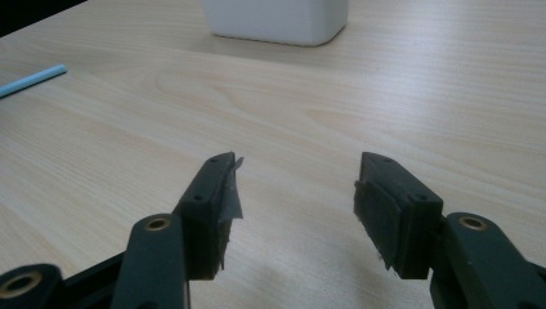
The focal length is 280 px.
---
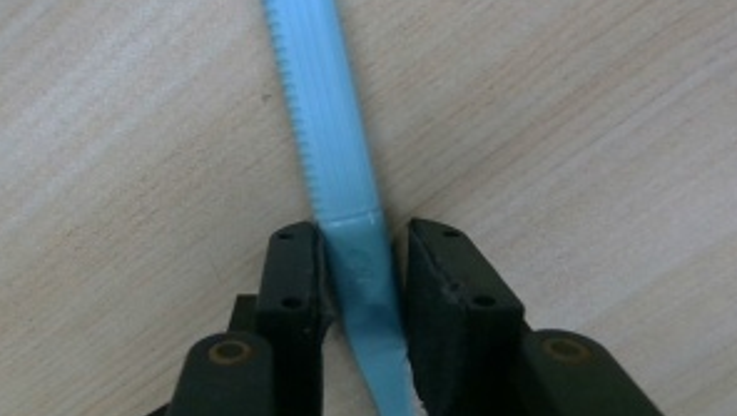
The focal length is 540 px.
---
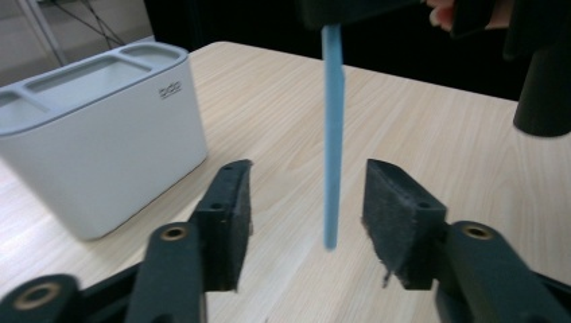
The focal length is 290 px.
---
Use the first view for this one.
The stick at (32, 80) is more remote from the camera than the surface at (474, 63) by 9.5 cm.
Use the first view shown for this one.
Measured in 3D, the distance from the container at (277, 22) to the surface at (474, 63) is 15.8 cm.
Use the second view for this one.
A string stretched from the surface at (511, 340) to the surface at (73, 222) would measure 8.4 cm.
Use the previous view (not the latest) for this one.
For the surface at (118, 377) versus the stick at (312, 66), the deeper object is the surface at (118, 377).
